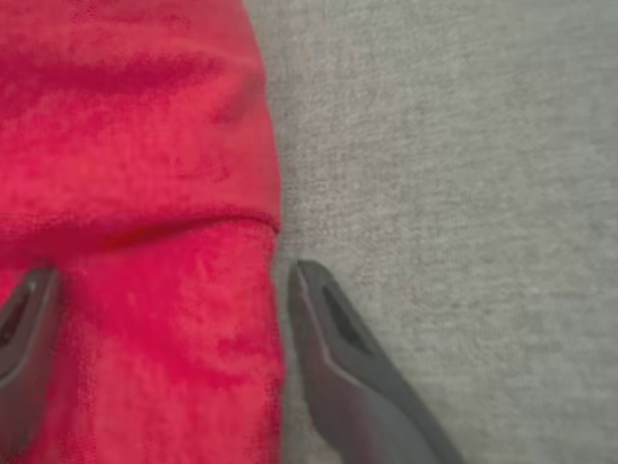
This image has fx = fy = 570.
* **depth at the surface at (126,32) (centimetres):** 8.5
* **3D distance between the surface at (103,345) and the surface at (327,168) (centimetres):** 5.0
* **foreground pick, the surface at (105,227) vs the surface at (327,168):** surface at (105,227)
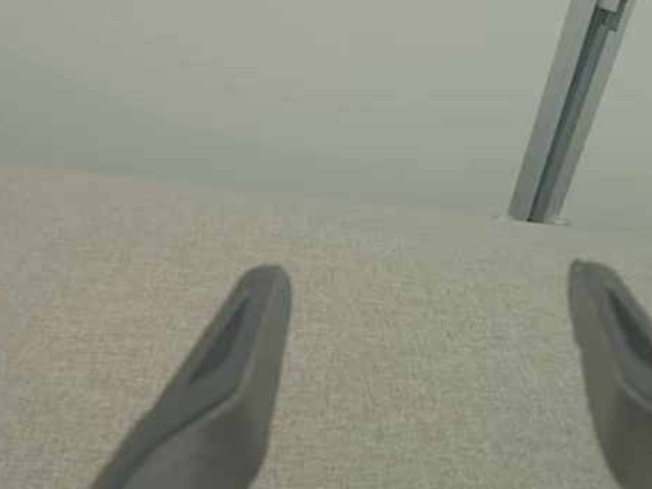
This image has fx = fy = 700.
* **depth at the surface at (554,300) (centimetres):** 37.8
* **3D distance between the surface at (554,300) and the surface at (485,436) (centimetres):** 12.5
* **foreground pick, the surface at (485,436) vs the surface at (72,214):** surface at (485,436)
